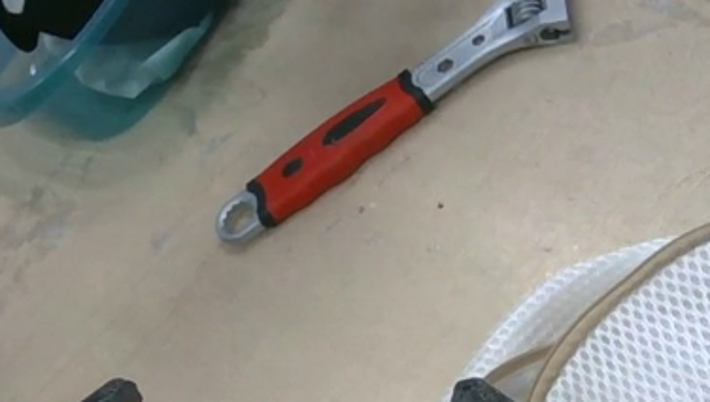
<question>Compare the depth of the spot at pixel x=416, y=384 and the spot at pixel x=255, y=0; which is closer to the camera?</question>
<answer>Of the spot at pixel x=416, y=384 and the spot at pixel x=255, y=0, the camera is closer to the spot at pixel x=416, y=384.</answer>
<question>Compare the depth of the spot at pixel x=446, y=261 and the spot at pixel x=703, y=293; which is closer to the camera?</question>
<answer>Of the spot at pixel x=446, y=261 and the spot at pixel x=703, y=293, the camera is closer to the spot at pixel x=703, y=293.</answer>
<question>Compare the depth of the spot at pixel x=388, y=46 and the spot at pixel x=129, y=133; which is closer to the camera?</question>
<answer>Of the spot at pixel x=388, y=46 and the spot at pixel x=129, y=133, the camera is closer to the spot at pixel x=388, y=46.</answer>
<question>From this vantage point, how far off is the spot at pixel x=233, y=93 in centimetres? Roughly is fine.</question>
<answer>The range from the camera to the spot at pixel x=233, y=93 is 54 centimeters.</answer>
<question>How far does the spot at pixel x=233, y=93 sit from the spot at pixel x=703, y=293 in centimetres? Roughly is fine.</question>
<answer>The Euclidean distance from the spot at pixel x=703, y=293 to the spot at pixel x=233, y=93 measures 34 centimeters.</answer>
